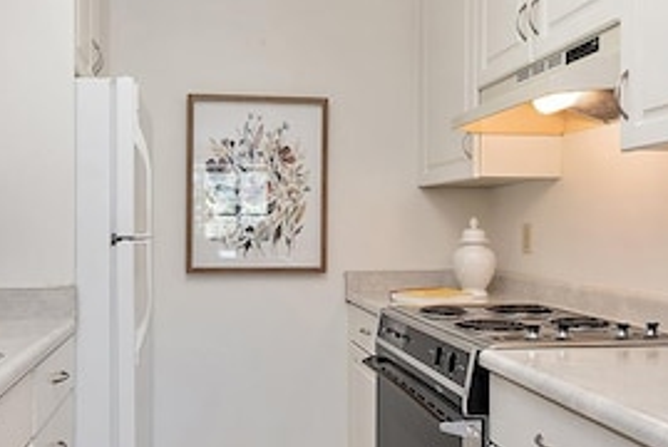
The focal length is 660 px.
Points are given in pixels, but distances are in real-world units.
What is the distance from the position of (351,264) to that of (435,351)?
1.23 m

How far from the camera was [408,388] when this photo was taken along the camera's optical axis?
1885 mm

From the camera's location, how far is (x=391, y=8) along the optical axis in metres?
3.02

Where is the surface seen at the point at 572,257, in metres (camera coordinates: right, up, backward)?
(0.82, -0.12, -2.43)

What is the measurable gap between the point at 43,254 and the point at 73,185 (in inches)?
8.9

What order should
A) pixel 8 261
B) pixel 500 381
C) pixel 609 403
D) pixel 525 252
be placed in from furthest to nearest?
pixel 525 252 → pixel 8 261 → pixel 500 381 → pixel 609 403

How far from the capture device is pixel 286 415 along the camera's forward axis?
2852 mm

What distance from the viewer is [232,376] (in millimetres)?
2808

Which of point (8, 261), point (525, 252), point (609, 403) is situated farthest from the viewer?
point (525, 252)

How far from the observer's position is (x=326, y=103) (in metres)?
2.93

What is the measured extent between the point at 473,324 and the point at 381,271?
111 cm

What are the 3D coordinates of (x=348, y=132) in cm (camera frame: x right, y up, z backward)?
(5, 40, -297)

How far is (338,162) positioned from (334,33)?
0.57 metres

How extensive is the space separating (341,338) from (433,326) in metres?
1.13

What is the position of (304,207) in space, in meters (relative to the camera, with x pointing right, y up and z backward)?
(-0.15, 0.07, -2.89)

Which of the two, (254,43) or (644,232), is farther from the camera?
(254,43)

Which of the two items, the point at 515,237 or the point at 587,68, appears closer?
the point at 587,68

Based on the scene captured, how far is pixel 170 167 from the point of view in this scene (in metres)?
2.77

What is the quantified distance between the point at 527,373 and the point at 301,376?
169 cm

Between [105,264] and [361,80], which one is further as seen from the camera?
[361,80]

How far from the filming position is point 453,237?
3064 millimetres

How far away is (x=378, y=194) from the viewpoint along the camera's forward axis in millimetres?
2993

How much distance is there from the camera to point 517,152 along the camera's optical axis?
8.04 feet
